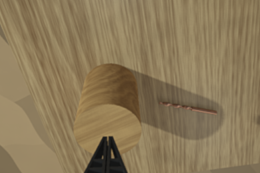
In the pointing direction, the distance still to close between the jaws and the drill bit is 11 cm.
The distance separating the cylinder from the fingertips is 4 cm.
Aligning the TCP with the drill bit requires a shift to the right.
